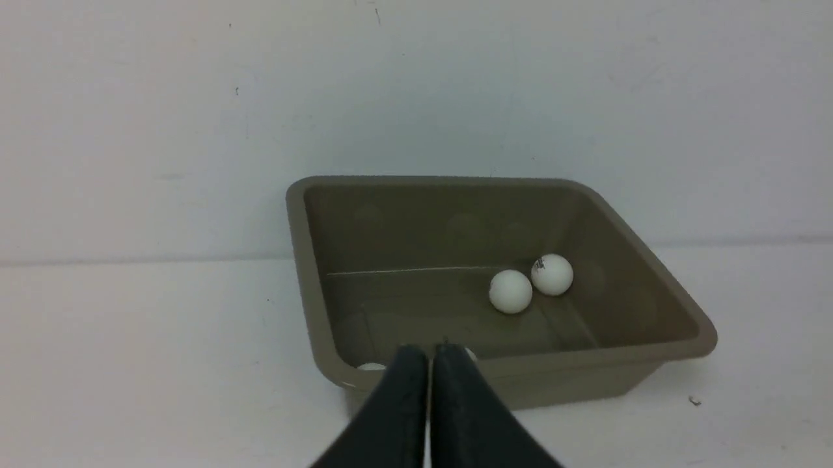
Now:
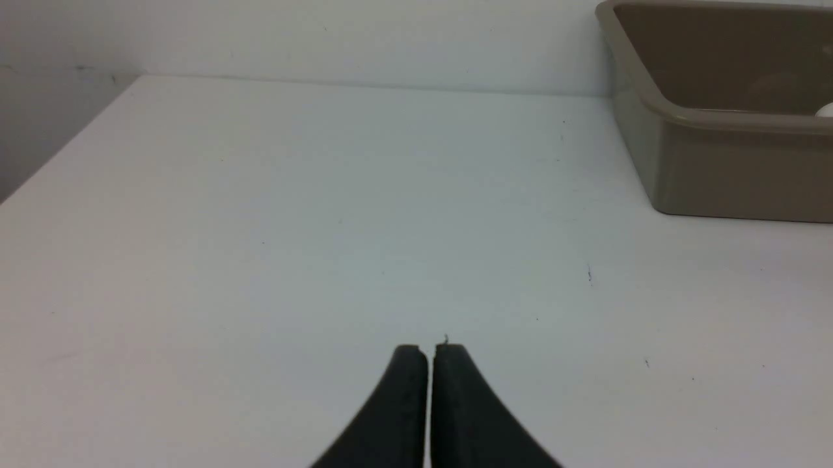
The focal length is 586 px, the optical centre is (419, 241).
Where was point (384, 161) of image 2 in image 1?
[55, 410]
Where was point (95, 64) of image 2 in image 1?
out of view
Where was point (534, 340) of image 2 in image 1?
out of view
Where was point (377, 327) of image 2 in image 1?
out of view
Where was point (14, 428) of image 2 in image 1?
out of view
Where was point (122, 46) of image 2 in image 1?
out of view
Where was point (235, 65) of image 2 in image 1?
out of view
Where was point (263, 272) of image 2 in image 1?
out of view
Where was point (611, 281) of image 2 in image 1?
out of view
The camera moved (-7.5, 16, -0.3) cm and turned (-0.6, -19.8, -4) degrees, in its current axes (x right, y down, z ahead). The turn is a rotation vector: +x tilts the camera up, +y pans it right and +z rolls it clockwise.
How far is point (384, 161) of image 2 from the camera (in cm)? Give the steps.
In image 1: (55, 410)
Lens distortion: small
With the camera's turn undone = (55, 410) rotated by (0.6, 19.8, 4) degrees = (286, 365)
Disparity in y = 365 - 161 = 204 px
Pixels from centre = 365 - 241 = 124 px
Depth = (focal length * move down - pixels from centre * move ahead) / disparity = (586 * 16 - 124 * (-0.3)) / 204 = (9376 - (-37.2)) / 204 = 9413.2 / 204 = 46.1 cm
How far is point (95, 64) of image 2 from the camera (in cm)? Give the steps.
In image 1: out of view, so can't triangulate
Estimated depth ≈ 57.5 cm
